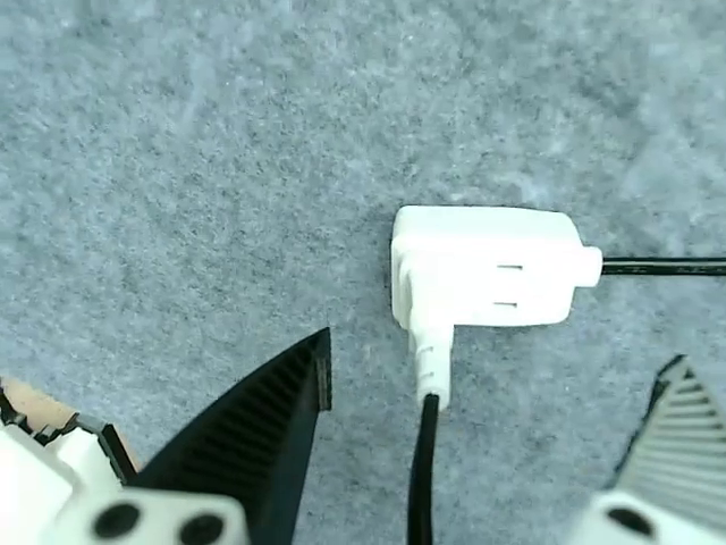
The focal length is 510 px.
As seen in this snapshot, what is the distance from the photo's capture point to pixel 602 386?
0.571 feet

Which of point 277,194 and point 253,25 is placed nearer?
point 253,25

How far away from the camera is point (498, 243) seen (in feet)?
0.446

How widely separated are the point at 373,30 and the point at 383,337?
9.9 centimetres

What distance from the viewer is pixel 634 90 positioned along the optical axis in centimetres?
12.5

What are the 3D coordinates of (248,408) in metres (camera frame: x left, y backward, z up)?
(0.022, -0.100, -0.027)

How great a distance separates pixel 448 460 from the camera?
0.206m

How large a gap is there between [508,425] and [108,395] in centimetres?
16.8

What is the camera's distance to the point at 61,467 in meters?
0.226

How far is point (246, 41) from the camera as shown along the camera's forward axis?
0.448 ft

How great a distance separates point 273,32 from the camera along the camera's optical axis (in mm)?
134

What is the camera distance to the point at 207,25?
0.448ft

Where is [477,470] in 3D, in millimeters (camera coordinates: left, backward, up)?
(-45, -206, -79)

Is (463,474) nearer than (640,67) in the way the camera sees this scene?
No

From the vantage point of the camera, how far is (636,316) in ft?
0.518

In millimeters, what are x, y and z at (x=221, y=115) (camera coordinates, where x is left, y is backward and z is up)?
(41, -149, 45)

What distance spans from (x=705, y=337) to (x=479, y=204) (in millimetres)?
82

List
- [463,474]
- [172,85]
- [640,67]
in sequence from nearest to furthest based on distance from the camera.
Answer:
1. [640,67]
2. [172,85]
3. [463,474]

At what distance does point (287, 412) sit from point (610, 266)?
0.103 m

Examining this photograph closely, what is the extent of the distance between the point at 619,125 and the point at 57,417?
24.8cm

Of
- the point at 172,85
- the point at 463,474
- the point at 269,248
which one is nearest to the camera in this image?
the point at 172,85

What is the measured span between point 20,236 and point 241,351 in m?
0.089

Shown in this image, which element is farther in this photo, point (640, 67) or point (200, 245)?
point (200, 245)
